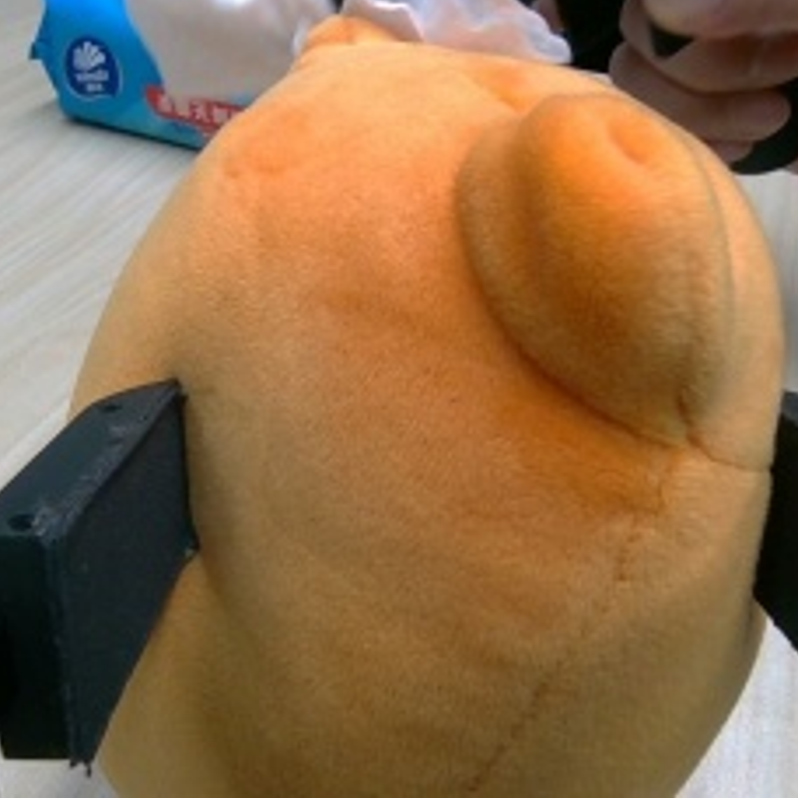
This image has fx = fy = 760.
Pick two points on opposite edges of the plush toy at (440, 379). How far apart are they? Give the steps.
Real size ≈ 8.3 cm
Endpoints: (78, 379), (778, 379)
Size in pixels = 778 − 78 = 700 px
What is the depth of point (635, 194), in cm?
6.7
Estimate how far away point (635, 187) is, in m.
0.068
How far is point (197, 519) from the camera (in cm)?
8.9
